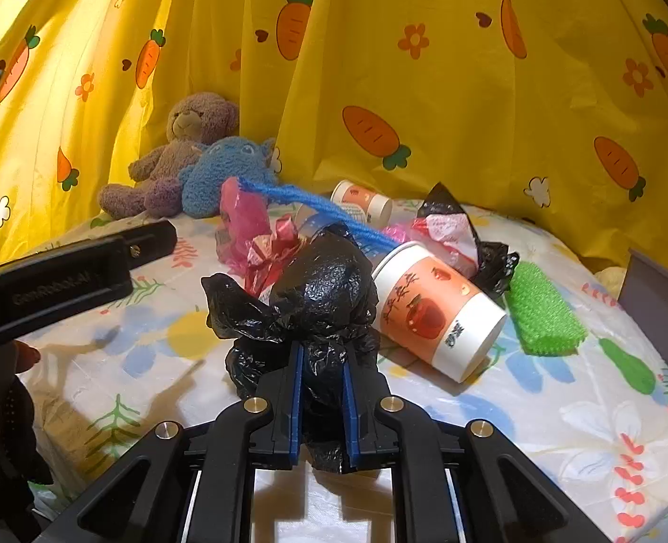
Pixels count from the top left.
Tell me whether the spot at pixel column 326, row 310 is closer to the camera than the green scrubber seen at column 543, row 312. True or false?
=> true
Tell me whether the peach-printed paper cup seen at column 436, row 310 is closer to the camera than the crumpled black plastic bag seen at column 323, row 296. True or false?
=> false
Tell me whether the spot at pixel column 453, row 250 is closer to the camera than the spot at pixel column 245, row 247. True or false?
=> true
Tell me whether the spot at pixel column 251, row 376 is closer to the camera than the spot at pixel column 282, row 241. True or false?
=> true
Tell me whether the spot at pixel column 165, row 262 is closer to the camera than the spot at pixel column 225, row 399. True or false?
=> false
